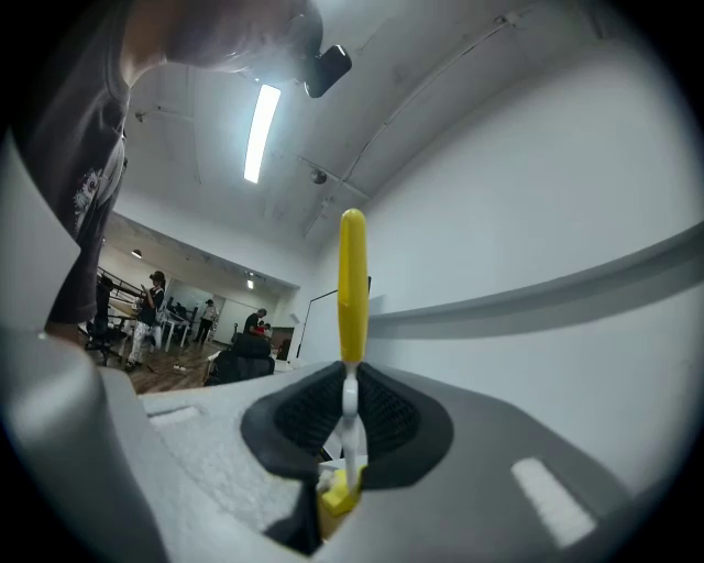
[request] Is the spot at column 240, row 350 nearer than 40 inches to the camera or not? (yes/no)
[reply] no
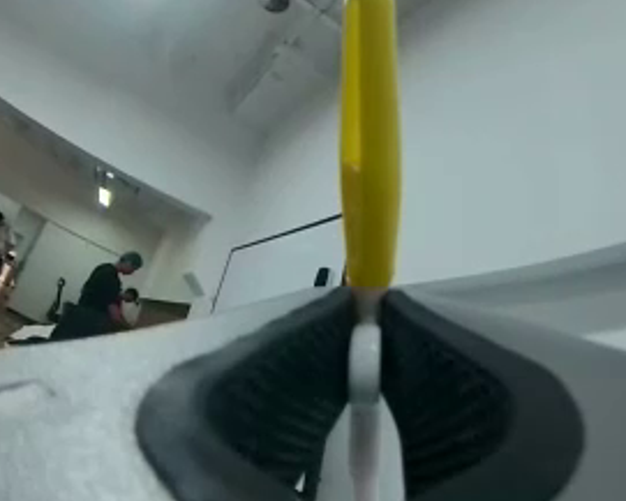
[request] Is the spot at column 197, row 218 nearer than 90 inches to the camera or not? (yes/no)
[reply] no
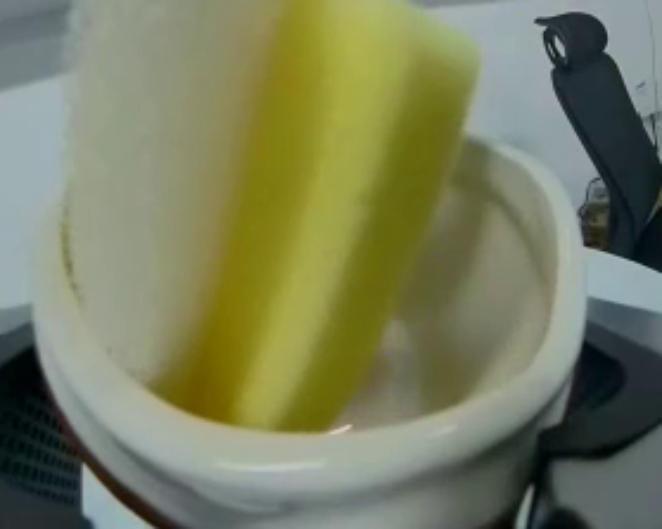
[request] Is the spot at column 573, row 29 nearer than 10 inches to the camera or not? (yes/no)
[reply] no
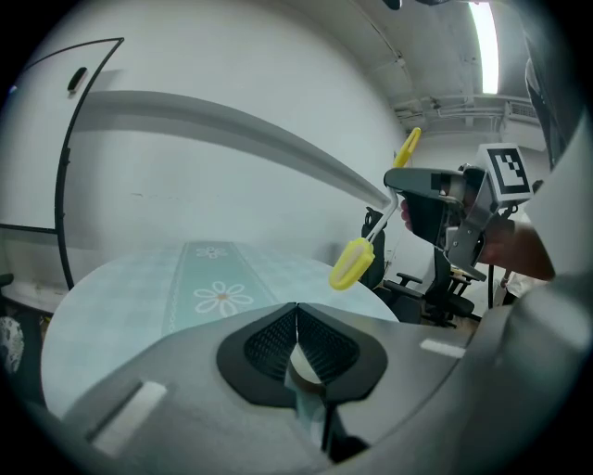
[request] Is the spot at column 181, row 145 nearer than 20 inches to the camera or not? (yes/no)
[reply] no
